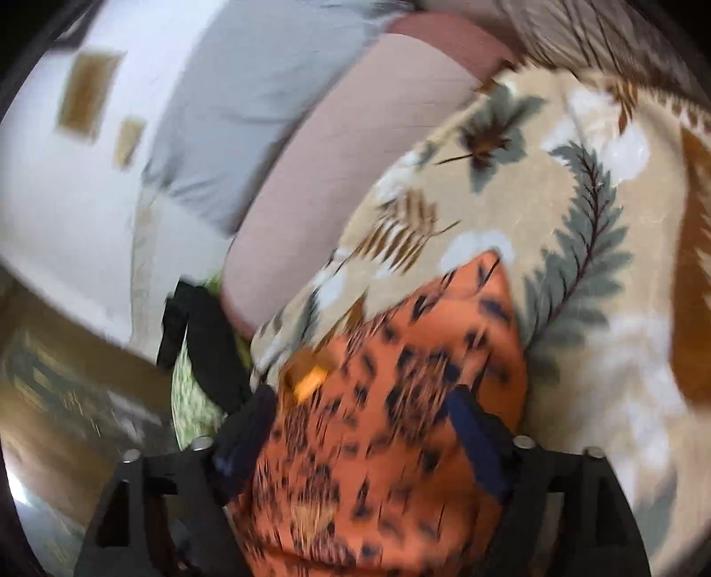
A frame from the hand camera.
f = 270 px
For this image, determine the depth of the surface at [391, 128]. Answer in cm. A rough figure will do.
30
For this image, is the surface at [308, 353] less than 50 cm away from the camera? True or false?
True
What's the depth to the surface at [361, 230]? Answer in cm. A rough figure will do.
35
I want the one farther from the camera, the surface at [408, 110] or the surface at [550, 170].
surface at [408, 110]
